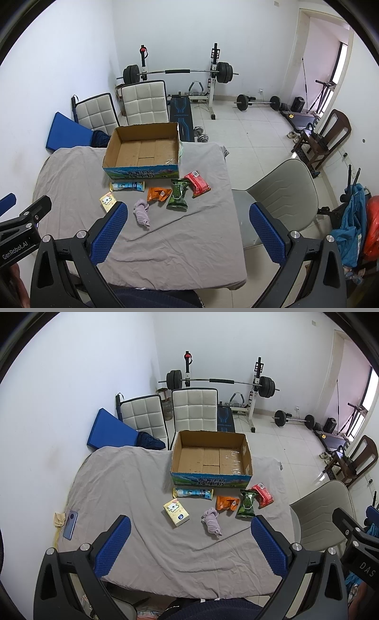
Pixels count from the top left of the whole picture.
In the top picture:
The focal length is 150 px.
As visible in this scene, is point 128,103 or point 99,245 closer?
point 99,245

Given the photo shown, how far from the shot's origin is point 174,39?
1.53 metres

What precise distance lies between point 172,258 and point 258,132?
6.713ft

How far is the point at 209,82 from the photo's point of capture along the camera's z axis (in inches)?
78.86

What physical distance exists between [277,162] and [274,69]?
172.4 centimetres

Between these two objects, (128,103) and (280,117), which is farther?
(280,117)

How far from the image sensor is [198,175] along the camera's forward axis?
64.6 cm

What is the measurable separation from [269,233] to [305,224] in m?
0.66

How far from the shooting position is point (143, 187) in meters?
0.62

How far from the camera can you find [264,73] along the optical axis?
200.7 cm

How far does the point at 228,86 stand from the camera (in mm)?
2239

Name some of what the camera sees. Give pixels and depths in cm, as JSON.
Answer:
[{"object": "grey chair", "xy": [282, 192], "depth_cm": 66.3}]

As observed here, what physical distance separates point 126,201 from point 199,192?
322 millimetres

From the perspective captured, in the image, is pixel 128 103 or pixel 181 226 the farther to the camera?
pixel 128 103

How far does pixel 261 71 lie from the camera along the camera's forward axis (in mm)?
1979

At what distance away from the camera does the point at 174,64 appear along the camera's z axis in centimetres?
185.6

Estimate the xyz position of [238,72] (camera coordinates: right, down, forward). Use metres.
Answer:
(0.822, -1.466, 2.023)

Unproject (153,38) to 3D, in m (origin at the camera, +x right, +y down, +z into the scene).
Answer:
(-0.501, -1.732, 1.487)
